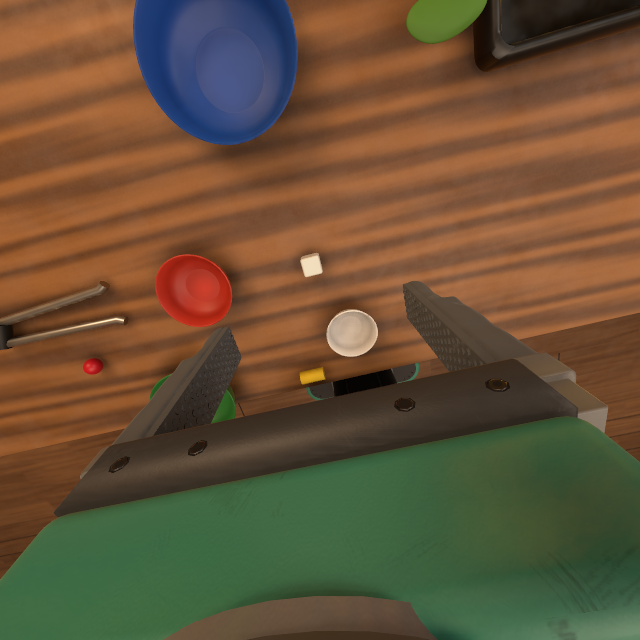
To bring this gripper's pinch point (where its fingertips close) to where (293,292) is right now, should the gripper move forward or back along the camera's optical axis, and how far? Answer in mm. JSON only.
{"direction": "forward", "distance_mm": 311}

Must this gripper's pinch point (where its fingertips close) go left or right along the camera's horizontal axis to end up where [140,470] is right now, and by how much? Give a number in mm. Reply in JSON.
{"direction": "left", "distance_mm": 41}

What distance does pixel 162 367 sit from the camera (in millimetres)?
548

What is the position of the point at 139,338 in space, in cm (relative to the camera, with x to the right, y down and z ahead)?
(-32.5, 3.3, 52.4)

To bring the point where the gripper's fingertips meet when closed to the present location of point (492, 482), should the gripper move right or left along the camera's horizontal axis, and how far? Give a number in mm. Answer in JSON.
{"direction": "right", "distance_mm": 28}

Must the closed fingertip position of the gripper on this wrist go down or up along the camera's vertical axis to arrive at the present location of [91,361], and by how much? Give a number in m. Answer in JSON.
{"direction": "down", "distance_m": 0.072}

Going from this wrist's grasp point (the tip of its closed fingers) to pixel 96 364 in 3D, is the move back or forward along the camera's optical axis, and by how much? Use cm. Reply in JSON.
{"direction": "forward", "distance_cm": 33.3}

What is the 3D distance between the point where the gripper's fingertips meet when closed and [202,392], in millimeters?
80

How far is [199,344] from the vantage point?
0.531 metres

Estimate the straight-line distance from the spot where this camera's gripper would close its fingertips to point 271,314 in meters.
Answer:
0.336

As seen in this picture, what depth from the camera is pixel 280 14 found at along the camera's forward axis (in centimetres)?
32.7

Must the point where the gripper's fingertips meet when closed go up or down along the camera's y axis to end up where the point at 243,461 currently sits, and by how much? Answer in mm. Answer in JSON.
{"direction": "down", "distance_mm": 29}

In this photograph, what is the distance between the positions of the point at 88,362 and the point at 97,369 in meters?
0.019

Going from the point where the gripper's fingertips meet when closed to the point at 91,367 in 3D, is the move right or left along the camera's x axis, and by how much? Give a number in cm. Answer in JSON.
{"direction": "left", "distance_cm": 40.2}

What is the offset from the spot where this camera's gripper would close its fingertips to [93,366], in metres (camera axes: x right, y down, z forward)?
(-0.400, 0.081, 0.330)

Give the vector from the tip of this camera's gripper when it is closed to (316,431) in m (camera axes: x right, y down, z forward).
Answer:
(0.000, 0.024, -0.120)

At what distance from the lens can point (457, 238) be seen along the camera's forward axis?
1.534 ft

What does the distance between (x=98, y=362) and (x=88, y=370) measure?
19 millimetres

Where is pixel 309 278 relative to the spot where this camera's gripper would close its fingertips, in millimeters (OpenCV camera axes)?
(-17, -71, 302)
